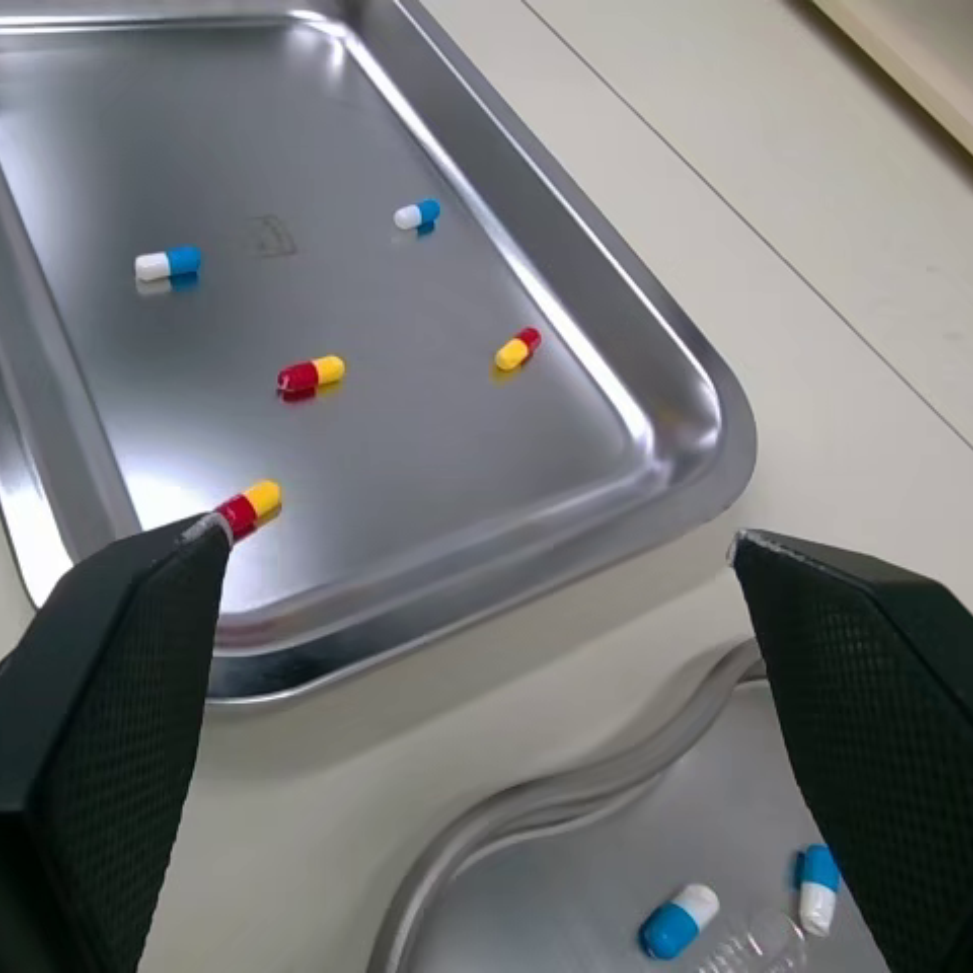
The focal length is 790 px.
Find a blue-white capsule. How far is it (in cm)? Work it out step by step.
Pixel: (177, 262)
Opposite edges: (134, 269), (200, 257)
Span in pixels = √((200 - 134)² + (269 - 257)²) = 67 px
Physical span ≈ 2.0 cm
Distance = focal length · physical span / span in pixels = 790 · 2.0 / 67 = 23.6 cm
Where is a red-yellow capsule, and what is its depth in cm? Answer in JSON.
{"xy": [526, 343], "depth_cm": 26.0}
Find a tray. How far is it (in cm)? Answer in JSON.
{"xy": [69, 140], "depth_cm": 26.7}
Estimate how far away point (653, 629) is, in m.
0.219
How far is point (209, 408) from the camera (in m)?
0.224
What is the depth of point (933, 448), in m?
0.288
